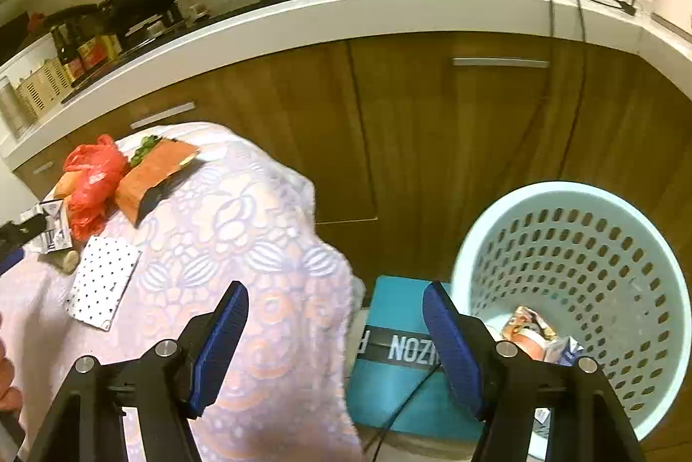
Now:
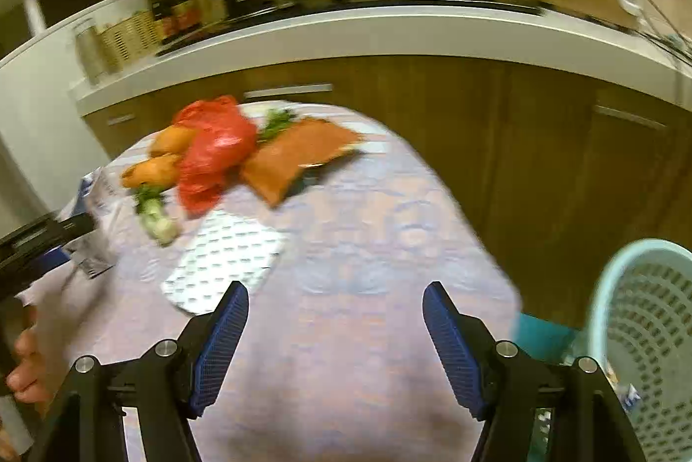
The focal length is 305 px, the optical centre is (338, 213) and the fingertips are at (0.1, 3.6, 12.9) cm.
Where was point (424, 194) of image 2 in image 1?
[246, 189]
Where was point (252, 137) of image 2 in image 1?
[121, 168]
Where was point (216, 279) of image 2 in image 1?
[93, 292]
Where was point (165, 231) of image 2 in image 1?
[69, 261]
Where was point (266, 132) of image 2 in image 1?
[133, 161]
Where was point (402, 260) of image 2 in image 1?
[220, 252]
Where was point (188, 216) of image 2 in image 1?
[82, 245]
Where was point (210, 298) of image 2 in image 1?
[90, 307]
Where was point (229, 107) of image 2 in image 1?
[105, 145]
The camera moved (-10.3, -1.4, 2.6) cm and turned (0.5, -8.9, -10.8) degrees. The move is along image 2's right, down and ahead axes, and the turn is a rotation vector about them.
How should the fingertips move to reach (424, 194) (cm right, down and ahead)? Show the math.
Match in image 1: (246, 189)
Lens distortion: small
Without the rotation = (246, 189) rotated by (-0.5, 8.9, 10.8) degrees = (301, 181)
Shift in x = 301 - 424 = -123 px
Pixels from centre = 301 - 338 = -37 px
Depth = (focal length * move right - pixels from centre * move ahead) / shift = (305 * (-10.3) - (-37) * 2.6) / (-123) = (-3141.5 - (-96.2)) / (-123) = -3045.3 / (-123) = 24.8 cm
Right of the camera ~ 7.2 cm
Down from the camera ~ -1.5 cm
Offset = (right, down, depth) - fingertips = (7.2, -1.5, 24.8) - (0.1, 3.6, 12.9) = (7.1, -5.1, 11.9) cm
Would the fingertips close on that exact spot? no
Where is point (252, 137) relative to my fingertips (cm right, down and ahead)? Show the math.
Match in image 1: (121, 168)
Lens distortion: too large to triangulate
Depth by eye ~ 28.1 cm
Right of the camera ~ -8.3 cm
Down from the camera ~ -7.3 cm
Offset = (right, down, depth) - fingertips = (-8.3, -7.3, 28.1) - (0.1, 3.6, 12.9) = (-8.4, -10.9, 15.2) cm
Would the fingertips close on that exact spot? no
